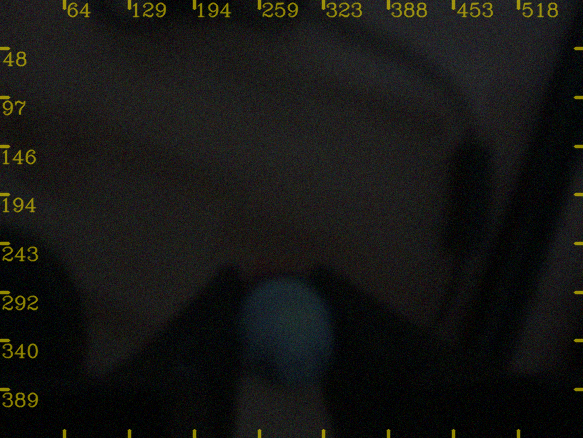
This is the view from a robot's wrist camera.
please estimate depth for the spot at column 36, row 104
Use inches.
10.9 inches
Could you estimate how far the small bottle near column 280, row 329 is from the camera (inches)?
2.9 inches
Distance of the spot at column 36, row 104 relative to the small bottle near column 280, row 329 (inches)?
11.1 inches
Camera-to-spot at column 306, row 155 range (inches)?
10.7 inches
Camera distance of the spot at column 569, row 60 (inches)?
10.3 inches
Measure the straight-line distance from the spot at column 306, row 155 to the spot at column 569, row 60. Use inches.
6.1 inches
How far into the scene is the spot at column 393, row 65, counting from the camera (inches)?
10.9 inches
